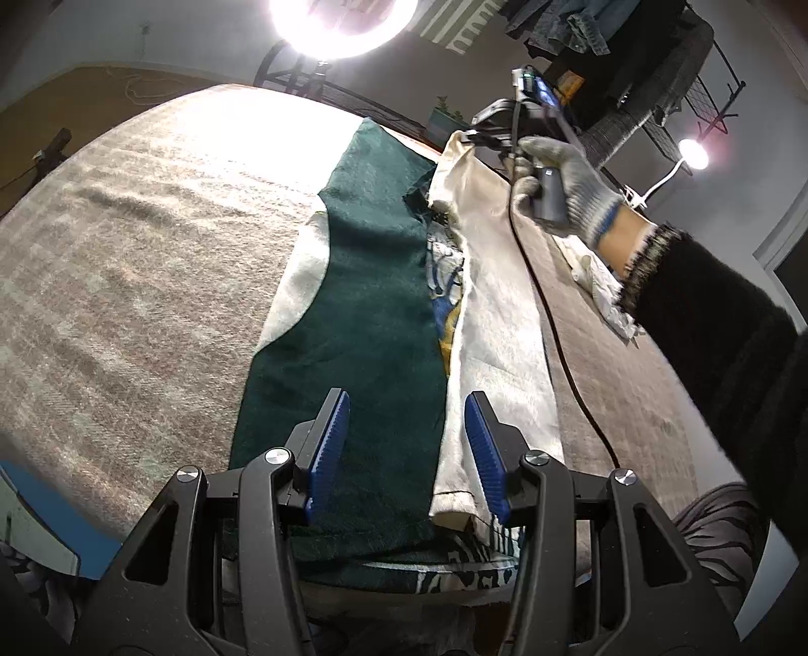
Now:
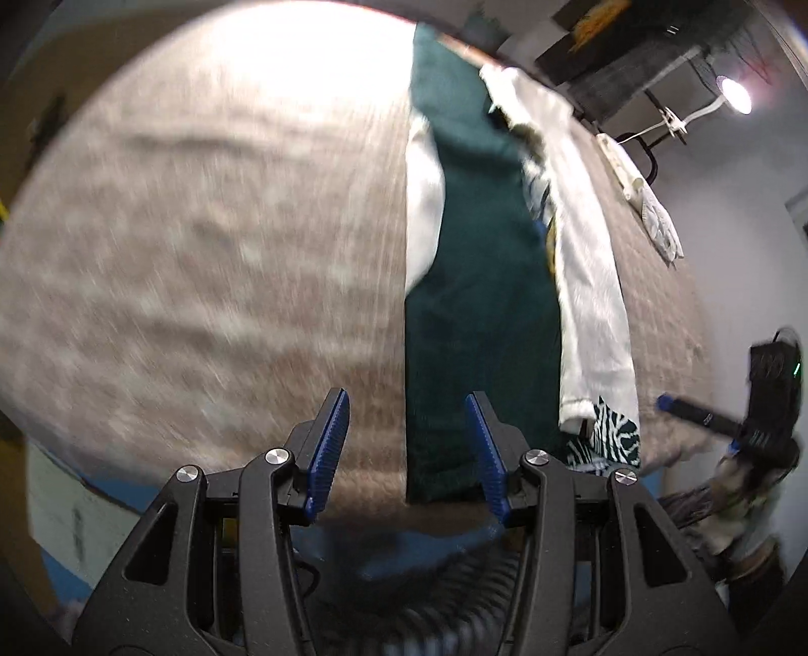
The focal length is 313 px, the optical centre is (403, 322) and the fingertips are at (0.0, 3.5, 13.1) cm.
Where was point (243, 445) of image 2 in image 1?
[94, 456]
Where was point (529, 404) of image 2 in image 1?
[391, 489]
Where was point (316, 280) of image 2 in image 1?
[182, 335]
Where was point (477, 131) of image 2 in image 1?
[383, 213]
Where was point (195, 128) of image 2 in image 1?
[134, 197]
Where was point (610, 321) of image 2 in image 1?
[532, 404]
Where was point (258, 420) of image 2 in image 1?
[109, 439]
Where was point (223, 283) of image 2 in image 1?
[114, 324]
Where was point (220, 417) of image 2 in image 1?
[84, 428]
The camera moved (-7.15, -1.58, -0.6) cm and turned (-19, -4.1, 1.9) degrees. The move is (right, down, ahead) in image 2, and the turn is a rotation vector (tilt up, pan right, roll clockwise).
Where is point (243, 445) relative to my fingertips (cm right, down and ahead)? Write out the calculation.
Same point in image 1: (94, 456)
Lens distortion: too large to triangulate
Depth by eye ≈ 11.6 cm
Right of the camera ≈ -7.0 cm
Down from the camera ≈ 5.4 cm
Offset = (right, down, depth) - fingertips = (-7.0, 5.4, 11.6) - (0.0, 3.5, 13.1) = (-7.0, 1.9, -1.5) cm
Would closing now pinch that exact spot? no
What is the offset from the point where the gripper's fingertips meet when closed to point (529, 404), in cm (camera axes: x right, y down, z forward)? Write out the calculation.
Same point in image 1: (391, 489)
Lens distortion: too large to triangulate
Depth by eye ≈ 17.7 cm
Right of the camera ≈ 7.8 cm
Down from the camera ≈ 5.1 cm
Offset = (right, down, depth) - fingertips = (7.8, 5.1, 17.7) - (0.0, 3.5, 13.1) = (7.8, 1.6, 4.6) cm
Would closing now pinch that exact spot? no
